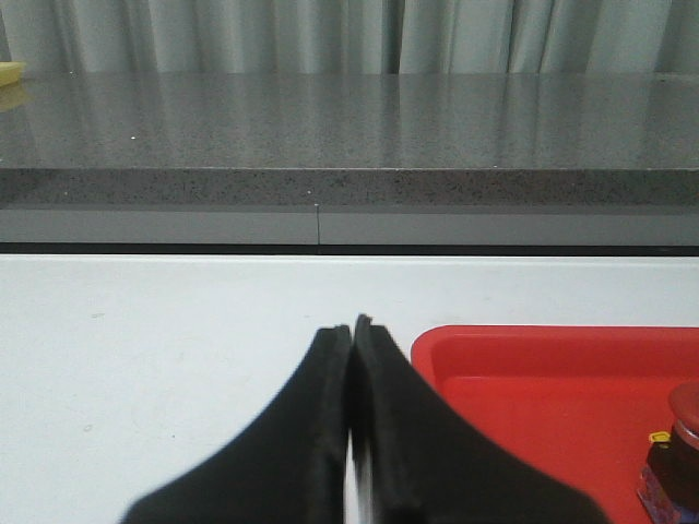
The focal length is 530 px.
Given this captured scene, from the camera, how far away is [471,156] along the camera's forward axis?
564 mm

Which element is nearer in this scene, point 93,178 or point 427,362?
point 427,362

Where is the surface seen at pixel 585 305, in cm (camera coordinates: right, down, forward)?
(21.0, 6.0, 48.0)

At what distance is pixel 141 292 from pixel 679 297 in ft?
1.628

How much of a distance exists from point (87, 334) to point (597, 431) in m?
0.392

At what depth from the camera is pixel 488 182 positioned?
52.9 cm

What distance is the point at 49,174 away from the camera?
0.543 meters

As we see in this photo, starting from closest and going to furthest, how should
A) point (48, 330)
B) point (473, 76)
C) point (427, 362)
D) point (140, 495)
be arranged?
point (140, 495)
point (427, 362)
point (48, 330)
point (473, 76)

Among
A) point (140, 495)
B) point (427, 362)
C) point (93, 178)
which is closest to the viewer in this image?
point (140, 495)

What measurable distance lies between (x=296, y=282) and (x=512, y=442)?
257 millimetres

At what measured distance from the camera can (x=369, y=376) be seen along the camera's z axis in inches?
3.77

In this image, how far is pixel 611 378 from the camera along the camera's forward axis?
1.271 ft

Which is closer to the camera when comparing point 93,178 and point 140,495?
point 140,495

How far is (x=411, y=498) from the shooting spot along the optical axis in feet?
0.200

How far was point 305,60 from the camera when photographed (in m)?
1.086

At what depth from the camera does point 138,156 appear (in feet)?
1.884

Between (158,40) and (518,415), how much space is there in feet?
3.360

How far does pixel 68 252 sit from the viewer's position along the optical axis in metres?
0.588

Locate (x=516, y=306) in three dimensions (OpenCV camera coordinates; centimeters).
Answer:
(14.8, 6.1, 48.1)

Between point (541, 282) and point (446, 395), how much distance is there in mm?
198

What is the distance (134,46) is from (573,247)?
3.233 ft

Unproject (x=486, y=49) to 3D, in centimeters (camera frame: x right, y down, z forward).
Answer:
(26.7, -36.9, 105.5)

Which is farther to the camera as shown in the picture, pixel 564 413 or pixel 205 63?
pixel 205 63
